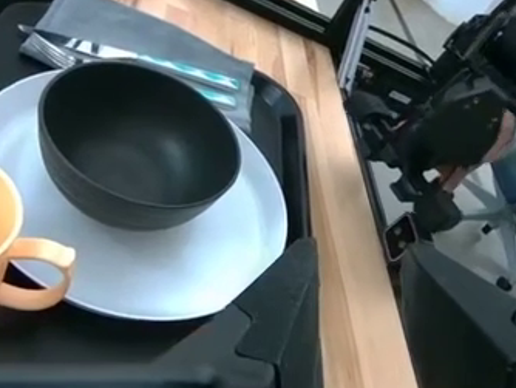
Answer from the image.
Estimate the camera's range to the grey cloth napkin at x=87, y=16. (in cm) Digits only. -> 53.4
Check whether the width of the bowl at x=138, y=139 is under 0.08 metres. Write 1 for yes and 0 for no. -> 0
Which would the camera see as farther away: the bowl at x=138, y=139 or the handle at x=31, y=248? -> bowl
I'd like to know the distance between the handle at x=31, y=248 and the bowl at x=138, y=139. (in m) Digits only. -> 0.172
